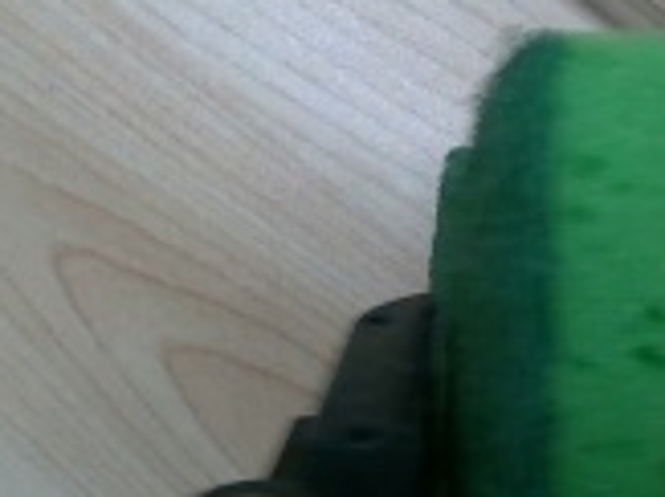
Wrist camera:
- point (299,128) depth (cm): 17.6
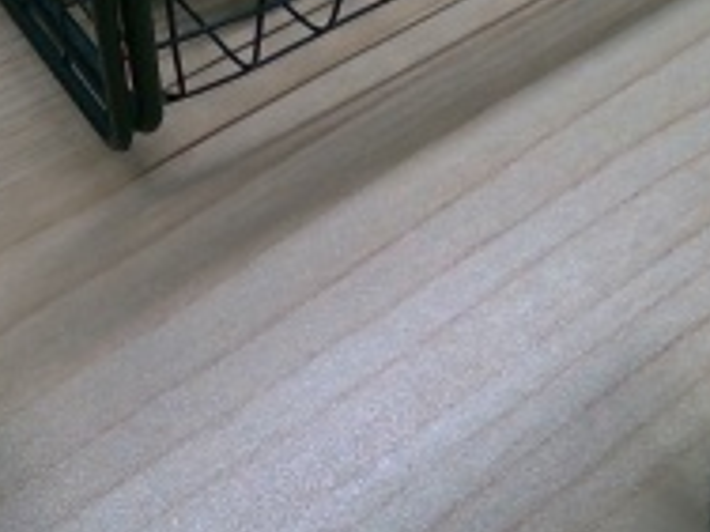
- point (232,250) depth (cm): 11.6
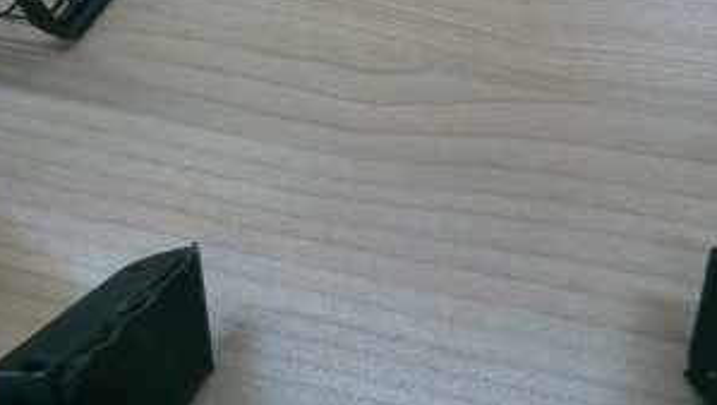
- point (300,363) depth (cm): 9.7
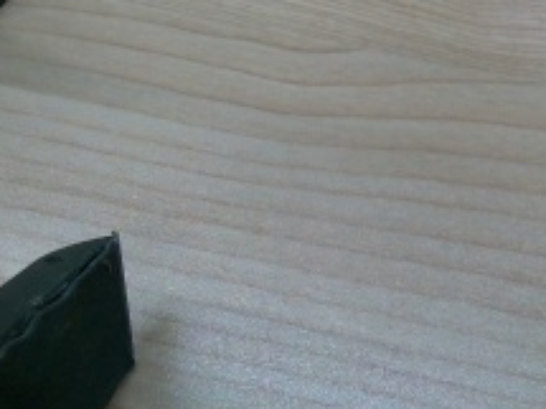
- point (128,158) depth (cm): 12.1
